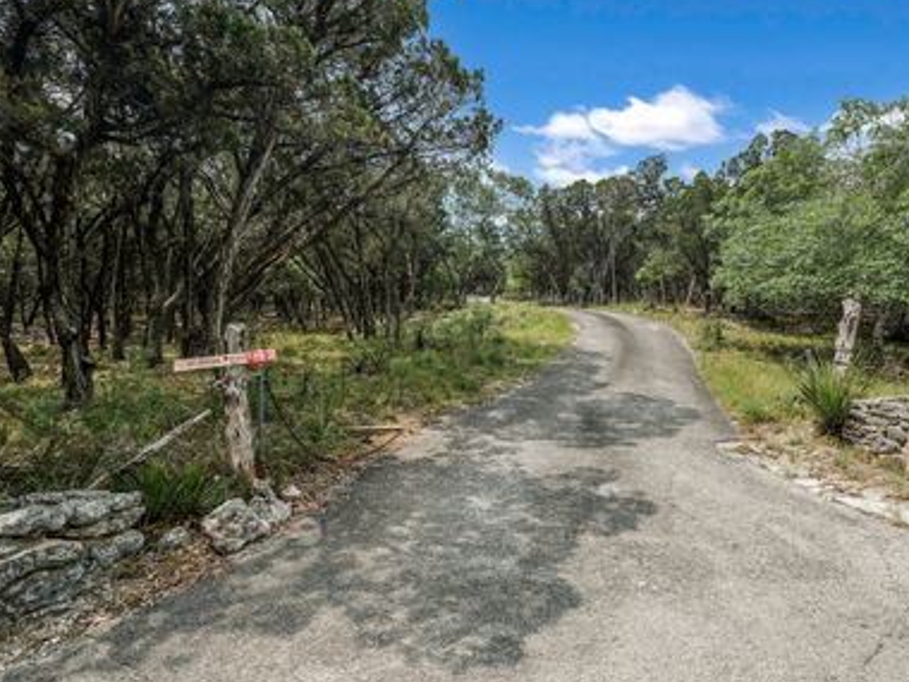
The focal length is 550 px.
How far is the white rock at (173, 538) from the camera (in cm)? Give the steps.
Edges: (154, 545), (192, 531)
Actual size ≈ 36.1 cm
Size in the image = √((192 − 154)² + (545 − 531)²) = 40 px
Distance = focal length × actual size ÷ size in the image = 550 × 36.1 ÷ 40 = 496.4 cm
